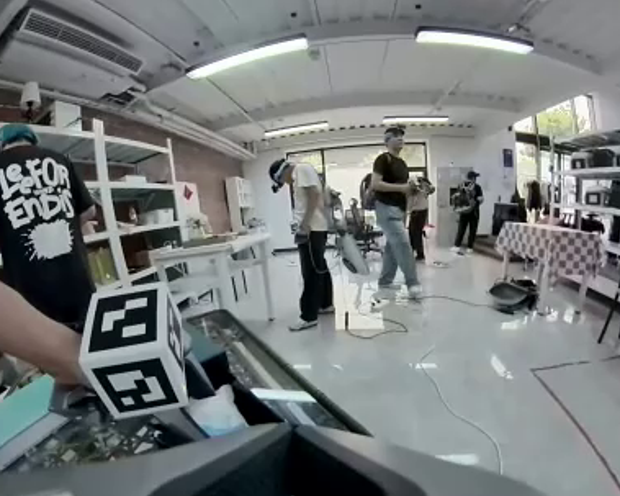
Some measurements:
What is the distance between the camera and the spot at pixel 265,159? Approximately 18.2 feet.
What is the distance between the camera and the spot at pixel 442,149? Approximately 17.1 feet.
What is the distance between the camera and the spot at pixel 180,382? Approximately 0.5 feet.
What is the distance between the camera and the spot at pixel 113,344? Approximately 0.4 feet.
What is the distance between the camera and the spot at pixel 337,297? Approximately 8.7 feet.
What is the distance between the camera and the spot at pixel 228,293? Approximately 4.7 feet.
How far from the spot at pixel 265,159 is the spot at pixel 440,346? Close to 17.0 feet.
